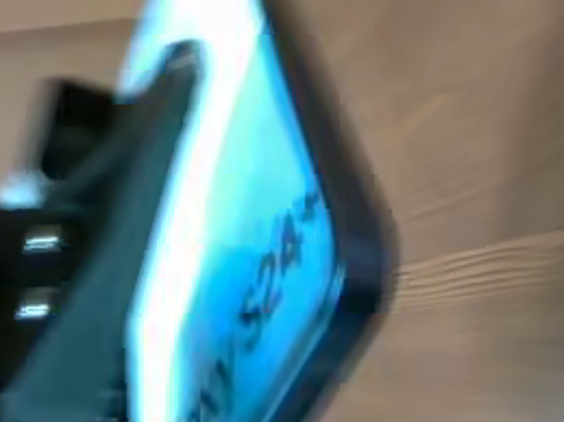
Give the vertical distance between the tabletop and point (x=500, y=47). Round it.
0.00 meters.

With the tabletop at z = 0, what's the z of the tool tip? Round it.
0.30 meters.

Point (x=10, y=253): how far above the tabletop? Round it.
0.33 meters.

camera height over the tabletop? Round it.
0.34 meters.

